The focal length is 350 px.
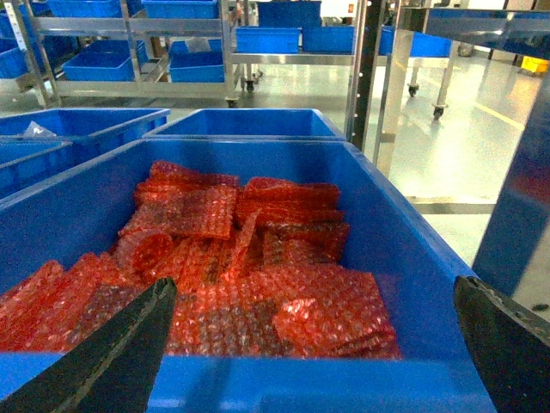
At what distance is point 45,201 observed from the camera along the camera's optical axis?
325 millimetres

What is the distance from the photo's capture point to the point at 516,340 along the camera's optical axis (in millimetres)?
78

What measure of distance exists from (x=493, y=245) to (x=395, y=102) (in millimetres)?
608

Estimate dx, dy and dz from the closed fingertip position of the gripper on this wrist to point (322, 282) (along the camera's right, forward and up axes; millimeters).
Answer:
(27, 195, -36)

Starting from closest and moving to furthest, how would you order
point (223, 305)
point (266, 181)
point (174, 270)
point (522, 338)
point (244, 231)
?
1. point (522, 338)
2. point (223, 305)
3. point (174, 270)
4. point (244, 231)
5. point (266, 181)

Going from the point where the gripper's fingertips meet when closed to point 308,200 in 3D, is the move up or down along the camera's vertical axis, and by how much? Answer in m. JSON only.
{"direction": "up", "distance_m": 0.042}

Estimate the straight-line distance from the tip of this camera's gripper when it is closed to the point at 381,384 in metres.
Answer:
0.055

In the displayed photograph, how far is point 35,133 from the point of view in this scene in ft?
2.572

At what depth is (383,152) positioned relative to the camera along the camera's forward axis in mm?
846

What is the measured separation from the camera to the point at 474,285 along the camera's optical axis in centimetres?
9.4

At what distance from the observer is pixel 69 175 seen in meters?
0.365

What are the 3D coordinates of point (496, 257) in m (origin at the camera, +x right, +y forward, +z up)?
(0.167, 0.266, -0.034)

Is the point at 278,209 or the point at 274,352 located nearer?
the point at 274,352

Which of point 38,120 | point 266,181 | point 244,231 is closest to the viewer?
point 244,231

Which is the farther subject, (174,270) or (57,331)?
(174,270)

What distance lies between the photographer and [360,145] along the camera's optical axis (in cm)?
85.9

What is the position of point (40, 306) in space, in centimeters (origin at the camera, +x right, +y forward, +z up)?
(-17.6, 25.3, -6.8)

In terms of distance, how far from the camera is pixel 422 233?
243 mm

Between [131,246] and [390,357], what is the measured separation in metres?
0.279

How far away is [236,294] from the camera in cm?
29.4

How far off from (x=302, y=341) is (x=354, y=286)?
75mm

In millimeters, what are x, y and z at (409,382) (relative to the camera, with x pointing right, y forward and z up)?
(48, 127, -62)

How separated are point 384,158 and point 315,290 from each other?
64.6 centimetres

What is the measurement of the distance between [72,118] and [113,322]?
1125mm

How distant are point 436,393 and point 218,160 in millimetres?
493

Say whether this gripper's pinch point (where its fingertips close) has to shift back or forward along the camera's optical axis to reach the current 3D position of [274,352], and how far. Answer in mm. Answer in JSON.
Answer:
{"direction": "forward", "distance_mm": 138}

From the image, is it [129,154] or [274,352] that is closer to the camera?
[274,352]
